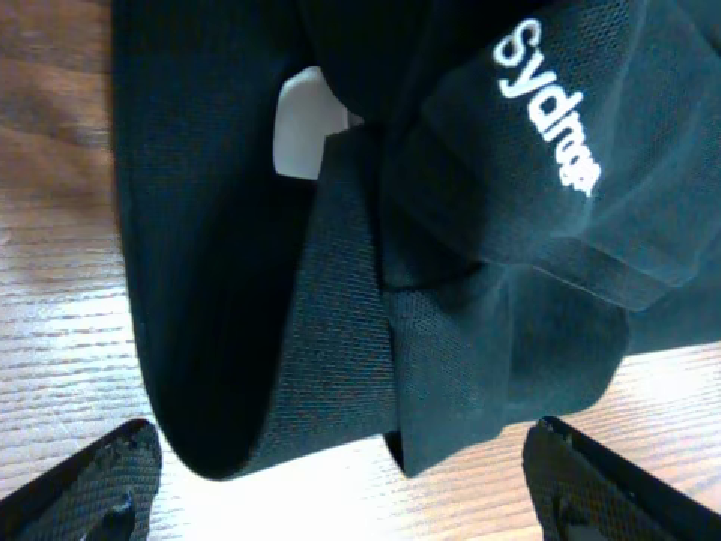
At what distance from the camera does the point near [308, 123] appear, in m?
Roughly 0.126 meters.
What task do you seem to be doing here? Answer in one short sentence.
I seem to be handling a crumpled piece of dark cloth, perhaps to pick it up or fold it.
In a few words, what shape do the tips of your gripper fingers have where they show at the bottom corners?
Rounded, with ridged surfaces
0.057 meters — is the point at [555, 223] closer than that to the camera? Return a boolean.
False
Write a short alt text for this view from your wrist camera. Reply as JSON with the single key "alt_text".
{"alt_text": "Crumpled dark fabric with white lettering lying on a wooden surface, with two black gripper fingertips at the bottom corners"}
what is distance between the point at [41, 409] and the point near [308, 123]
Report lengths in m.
Roughly 0.107 meters.
